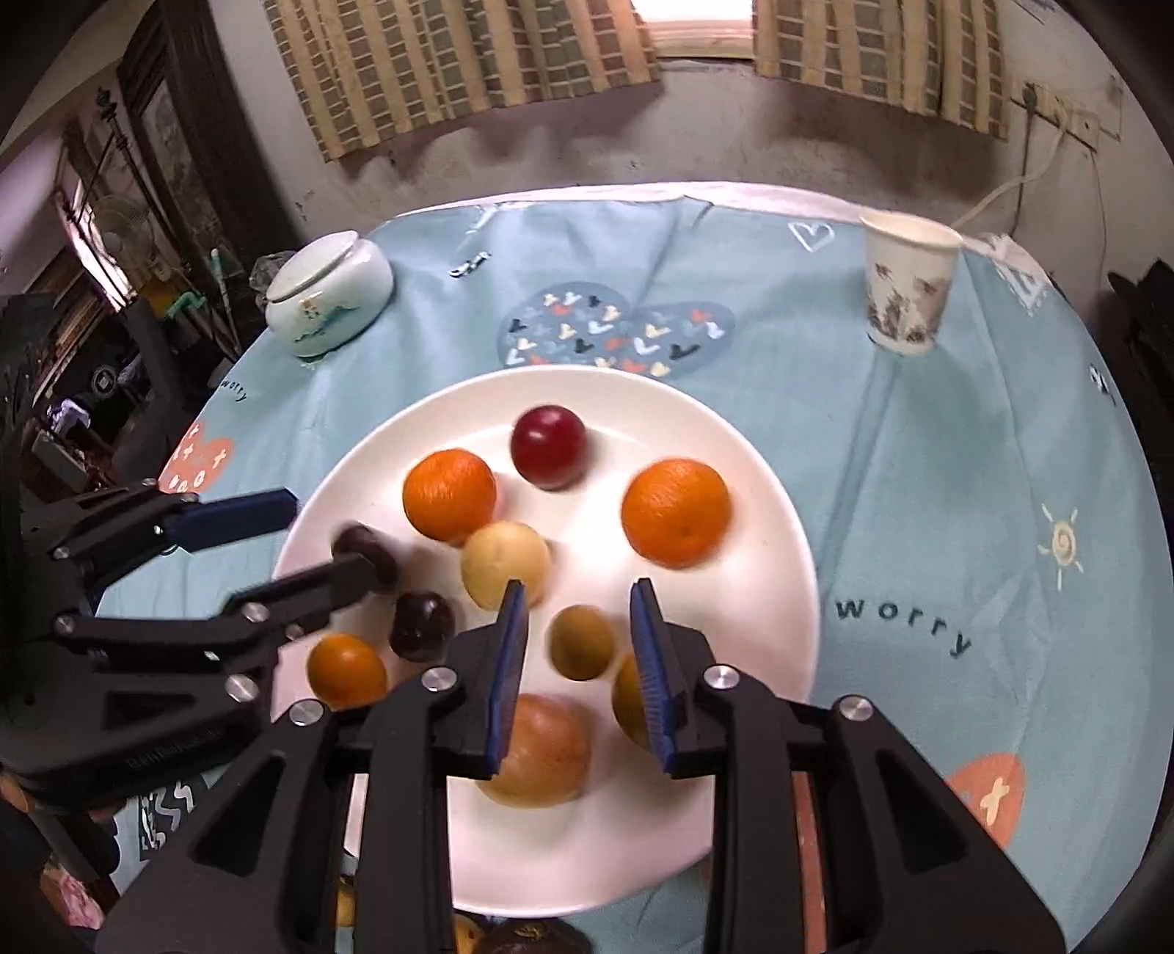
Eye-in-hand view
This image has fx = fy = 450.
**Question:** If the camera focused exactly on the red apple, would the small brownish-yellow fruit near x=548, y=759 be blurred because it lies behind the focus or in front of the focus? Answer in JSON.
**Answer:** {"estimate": "in front of the focus"}

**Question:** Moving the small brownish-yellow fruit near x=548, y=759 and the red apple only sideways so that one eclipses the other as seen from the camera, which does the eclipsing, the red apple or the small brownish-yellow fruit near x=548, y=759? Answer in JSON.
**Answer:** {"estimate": "the small brownish-yellow fruit"}

